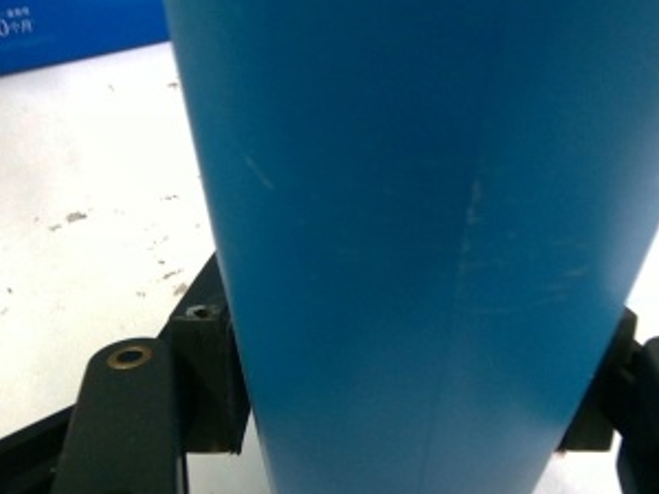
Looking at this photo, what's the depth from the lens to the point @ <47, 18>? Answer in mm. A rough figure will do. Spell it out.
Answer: Three hundred thirty millimetres
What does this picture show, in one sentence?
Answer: It shows a close view of a smooth blue object between the black jaws of a gripper, above a worn white surface.
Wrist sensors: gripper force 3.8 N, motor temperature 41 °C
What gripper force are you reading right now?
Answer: 3.8 N
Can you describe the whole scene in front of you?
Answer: A large, smooth blue object fills the middle of my view, with black gripper parts on either side of it. Behind it is a white surface with scattered dark chips and marks. A bit of another blue item with white printing shows in the top left corner.
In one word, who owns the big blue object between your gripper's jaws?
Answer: Unknown
